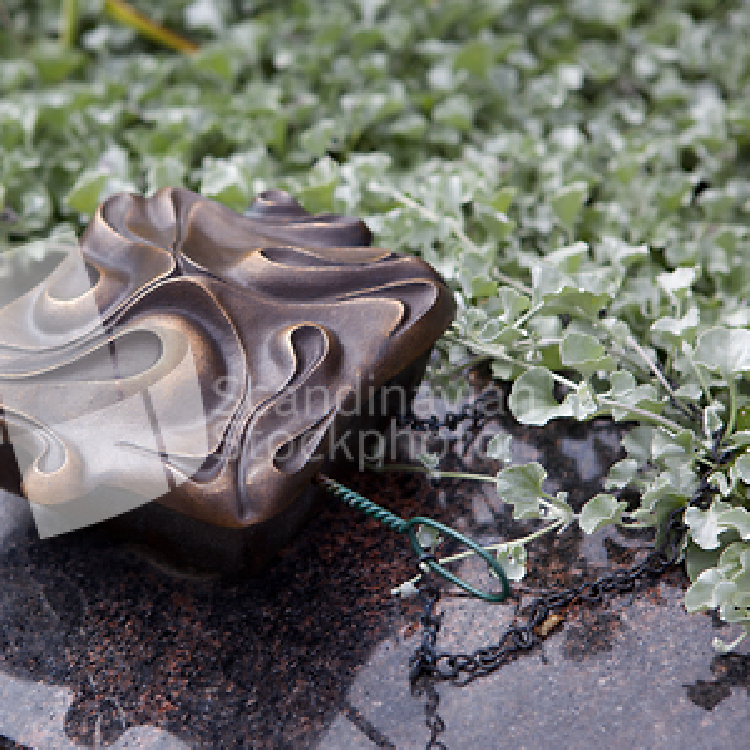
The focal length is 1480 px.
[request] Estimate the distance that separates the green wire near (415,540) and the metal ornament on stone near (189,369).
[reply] 0.113 m
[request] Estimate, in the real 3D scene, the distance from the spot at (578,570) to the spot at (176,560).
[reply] 0.162 m
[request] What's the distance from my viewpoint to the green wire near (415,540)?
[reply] 0.591 m
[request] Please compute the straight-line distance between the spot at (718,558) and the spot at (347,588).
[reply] 0.144 m
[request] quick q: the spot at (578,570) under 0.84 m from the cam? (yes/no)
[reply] yes
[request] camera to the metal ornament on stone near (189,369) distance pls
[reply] 0.580 m
